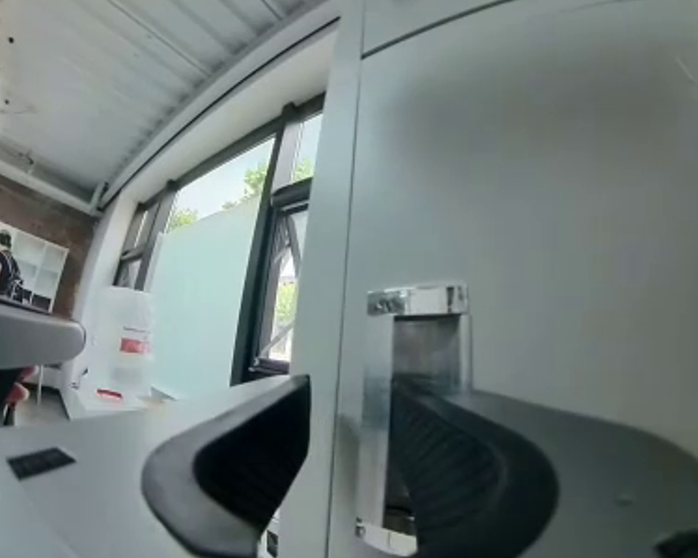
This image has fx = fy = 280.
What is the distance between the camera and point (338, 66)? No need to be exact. Roughly 0.19 meters from the viewpoint.
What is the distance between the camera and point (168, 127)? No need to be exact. Roughly 1.87 meters from the viewpoint.
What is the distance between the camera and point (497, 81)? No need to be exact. Roughly 0.11 meters from the viewpoint.
